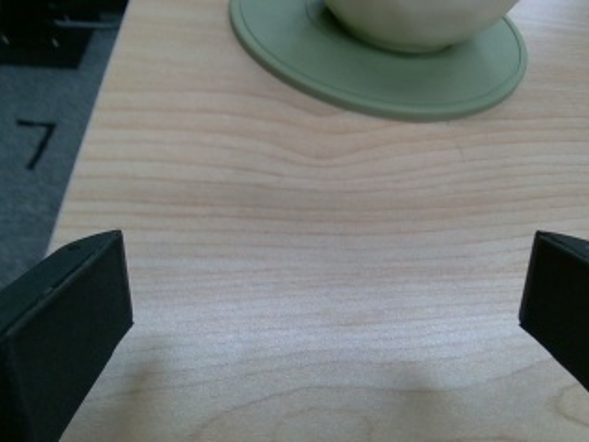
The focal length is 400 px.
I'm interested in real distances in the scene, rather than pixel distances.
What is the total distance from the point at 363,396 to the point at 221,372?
0.039 meters

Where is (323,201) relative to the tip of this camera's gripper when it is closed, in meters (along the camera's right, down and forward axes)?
(0.002, -0.014, 0.030)

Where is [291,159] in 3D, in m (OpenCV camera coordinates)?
(-0.001, -0.024, 0.153)

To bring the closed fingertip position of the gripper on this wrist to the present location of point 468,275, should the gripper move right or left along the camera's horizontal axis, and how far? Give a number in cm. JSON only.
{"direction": "right", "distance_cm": 5.0}

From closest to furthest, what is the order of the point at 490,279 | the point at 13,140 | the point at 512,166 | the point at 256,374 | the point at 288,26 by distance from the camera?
1. the point at 256,374
2. the point at 490,279
3. the point at 512,166
4. the point at 288,26
5. the point at 13,140

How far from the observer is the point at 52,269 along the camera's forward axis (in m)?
0.068

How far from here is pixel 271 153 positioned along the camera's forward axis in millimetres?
153

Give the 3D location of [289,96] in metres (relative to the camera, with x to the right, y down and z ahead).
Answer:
(-0.002, -0.054, 0.174)

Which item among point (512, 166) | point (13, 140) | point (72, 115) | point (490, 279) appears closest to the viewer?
point (490, 279)

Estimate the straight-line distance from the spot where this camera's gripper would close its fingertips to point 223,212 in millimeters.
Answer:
40

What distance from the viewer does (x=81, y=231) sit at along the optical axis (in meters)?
0.125

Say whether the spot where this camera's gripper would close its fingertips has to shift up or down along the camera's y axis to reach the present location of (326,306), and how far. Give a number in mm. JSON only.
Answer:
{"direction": "down", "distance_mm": 18}

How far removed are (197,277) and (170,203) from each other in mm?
30

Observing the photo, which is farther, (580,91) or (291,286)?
(580,91)

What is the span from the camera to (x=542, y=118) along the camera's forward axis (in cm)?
18.7

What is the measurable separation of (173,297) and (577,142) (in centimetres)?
18.3

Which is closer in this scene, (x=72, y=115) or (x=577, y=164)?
(x=577, y=164)

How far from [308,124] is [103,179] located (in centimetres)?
8.1

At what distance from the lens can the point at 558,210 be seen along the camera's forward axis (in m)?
0.154

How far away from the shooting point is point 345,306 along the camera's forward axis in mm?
122

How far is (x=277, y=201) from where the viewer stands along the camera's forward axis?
141 mm

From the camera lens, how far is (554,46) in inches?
8.98

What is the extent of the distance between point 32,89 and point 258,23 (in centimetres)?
111.7

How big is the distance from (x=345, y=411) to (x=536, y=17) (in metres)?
0.263

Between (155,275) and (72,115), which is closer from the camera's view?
(155,275)

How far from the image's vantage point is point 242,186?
143mm

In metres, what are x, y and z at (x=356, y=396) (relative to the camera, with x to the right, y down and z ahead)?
(0.016, 0.047, 0.107)
